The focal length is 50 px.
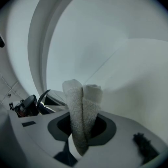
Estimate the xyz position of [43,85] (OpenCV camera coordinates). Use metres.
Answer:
(-0.875, 0.041, 0.881)

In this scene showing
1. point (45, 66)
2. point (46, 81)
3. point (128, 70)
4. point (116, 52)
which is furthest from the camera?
point (46, 81)

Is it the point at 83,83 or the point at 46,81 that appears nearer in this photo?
the point at 83,83

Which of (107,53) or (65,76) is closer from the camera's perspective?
(107,53)

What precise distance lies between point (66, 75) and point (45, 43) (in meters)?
0.43

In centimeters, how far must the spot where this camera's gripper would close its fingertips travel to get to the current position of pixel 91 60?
40.2

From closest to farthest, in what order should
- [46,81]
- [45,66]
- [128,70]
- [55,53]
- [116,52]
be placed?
[128,70] → [116,52] → [55,53] → [45,66] → [46,81]

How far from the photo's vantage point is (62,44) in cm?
33.7

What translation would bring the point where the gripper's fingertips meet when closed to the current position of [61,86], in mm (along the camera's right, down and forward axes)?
(-357, -6, 645)

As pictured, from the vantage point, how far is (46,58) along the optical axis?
17.61 inches

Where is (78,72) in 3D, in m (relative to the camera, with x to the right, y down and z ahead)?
(-0.061, -0.124, 0.515)

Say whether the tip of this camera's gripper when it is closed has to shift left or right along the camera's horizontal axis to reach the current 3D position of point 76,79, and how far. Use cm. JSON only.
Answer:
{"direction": "left", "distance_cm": 7.6}

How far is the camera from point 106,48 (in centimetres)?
31.8

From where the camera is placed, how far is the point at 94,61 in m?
0.41

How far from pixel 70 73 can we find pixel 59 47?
0.955ft

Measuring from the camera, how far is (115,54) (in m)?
0.30

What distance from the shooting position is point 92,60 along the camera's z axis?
0.41 metres

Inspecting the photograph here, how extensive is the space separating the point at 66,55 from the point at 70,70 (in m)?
0.16

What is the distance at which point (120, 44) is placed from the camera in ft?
0.87

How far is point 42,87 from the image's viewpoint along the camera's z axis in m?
0.95

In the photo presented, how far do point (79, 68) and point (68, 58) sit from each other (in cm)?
14.2

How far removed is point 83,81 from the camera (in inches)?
23.11

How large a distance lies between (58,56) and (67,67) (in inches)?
5.34

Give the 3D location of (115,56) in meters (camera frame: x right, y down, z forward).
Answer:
(0.224, -0.197, 0.297)

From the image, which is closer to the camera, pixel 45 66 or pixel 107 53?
pixel 107 53

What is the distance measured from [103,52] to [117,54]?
11.0 centimetres
